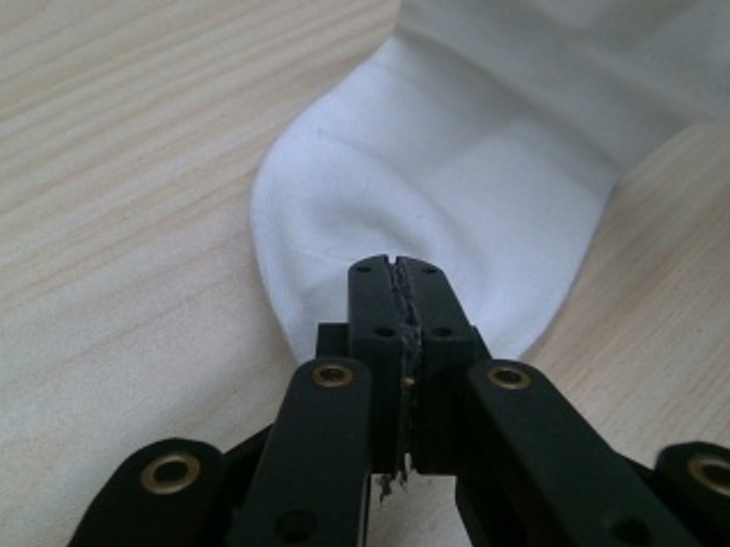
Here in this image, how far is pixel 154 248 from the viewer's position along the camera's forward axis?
117 mm

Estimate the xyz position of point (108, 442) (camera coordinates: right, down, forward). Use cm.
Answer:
(-5.2, 3.4, 9.8)

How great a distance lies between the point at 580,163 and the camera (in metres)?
0.142

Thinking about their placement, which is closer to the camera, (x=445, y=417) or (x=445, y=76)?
(x=445, y=417)

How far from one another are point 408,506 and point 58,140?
0.403 ft

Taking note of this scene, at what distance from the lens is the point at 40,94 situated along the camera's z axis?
0.430 ft

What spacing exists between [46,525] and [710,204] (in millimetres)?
187

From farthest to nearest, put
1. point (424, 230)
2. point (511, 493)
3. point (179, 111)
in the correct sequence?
point (179, 111) → point (424, 230) → point (511, 493)

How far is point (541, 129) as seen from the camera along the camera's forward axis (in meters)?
0.143

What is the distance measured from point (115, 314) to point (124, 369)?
0.013 meters

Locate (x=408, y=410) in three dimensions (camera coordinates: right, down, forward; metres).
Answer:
(0.007, 0.021, 0.075)

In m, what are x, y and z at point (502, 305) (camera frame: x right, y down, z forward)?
(0.029, 0.007, 0.107)

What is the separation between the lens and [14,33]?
139mm

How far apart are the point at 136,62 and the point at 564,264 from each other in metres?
0.131

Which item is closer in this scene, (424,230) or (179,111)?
(424,230)

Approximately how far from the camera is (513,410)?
2.44 inches

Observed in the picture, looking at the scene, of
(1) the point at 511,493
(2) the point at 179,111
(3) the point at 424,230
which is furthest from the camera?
(2) the point at 179,111

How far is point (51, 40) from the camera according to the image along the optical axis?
140 millimetres

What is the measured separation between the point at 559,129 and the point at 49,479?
152mm

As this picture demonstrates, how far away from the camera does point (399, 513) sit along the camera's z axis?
3.89 inches

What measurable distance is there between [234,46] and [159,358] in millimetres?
98

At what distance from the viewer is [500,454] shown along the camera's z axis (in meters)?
0.059
